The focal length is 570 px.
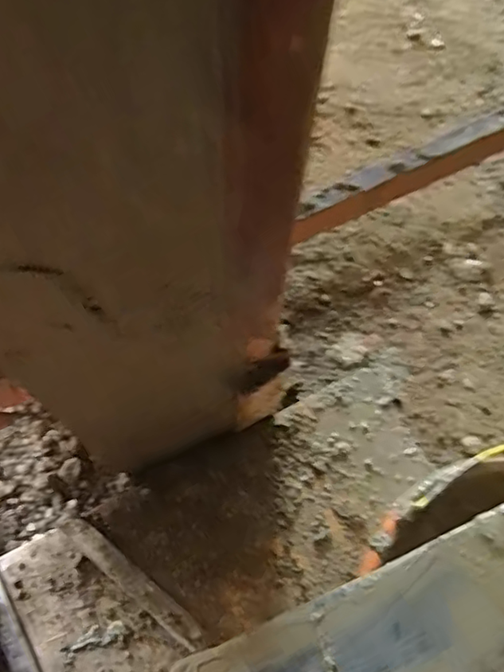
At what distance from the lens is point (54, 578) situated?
65.3 centimetres

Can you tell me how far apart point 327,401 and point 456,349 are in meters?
0.231

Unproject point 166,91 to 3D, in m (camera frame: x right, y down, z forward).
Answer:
(-0.034, -0.090, 0.231)

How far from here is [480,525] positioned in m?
0.420

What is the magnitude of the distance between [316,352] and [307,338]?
2.4cm

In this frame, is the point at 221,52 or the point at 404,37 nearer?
the point at 221,52

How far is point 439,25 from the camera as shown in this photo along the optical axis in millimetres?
1093

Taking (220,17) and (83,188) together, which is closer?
(220,17)

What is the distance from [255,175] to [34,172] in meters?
0.113

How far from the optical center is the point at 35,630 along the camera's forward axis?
0.629 m

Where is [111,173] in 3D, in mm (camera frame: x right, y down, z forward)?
(-62, -66, 252)

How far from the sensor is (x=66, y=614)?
63.9 cm

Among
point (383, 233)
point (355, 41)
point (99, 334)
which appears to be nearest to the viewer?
point (99, 334)

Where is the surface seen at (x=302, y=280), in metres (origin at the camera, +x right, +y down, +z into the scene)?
(0.069, -0.071, 0.878)

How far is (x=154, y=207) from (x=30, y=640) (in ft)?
1.921

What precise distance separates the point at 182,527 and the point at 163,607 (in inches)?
3.80

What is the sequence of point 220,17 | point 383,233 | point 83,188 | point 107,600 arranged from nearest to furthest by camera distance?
point 220,17 < point 83,188 < point 107,600 < point 383,233

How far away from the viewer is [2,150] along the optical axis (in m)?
0.215

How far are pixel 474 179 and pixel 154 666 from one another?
2.741ft

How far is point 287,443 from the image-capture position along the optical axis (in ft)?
2.430

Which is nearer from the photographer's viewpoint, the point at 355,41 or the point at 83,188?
the point at 83,188

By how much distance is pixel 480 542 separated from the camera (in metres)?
0.413

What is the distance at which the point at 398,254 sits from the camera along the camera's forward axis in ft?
2.991
